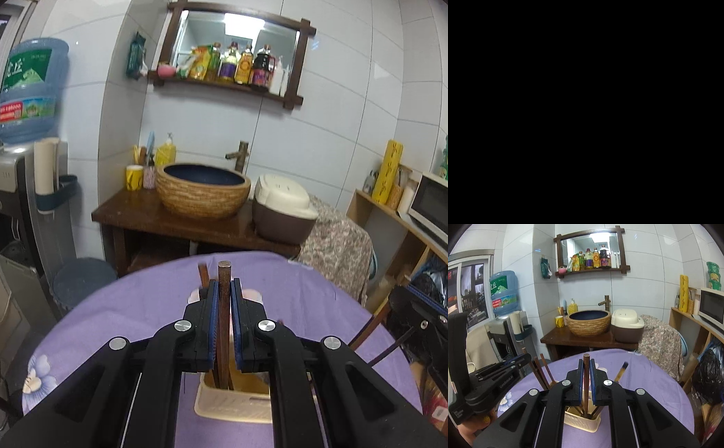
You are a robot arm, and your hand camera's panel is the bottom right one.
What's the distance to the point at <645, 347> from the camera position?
The point at <645, 347> sits about 66.1 centimetres away.
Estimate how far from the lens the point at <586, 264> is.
Close to 84.5 centimetres.
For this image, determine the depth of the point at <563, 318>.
I'd estimate 107.5 centimetres.
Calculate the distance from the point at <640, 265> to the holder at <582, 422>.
roughly 120.9 centimetres
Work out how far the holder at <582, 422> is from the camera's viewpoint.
18.4 centimetres, roughly.
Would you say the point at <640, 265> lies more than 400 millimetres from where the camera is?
Yes
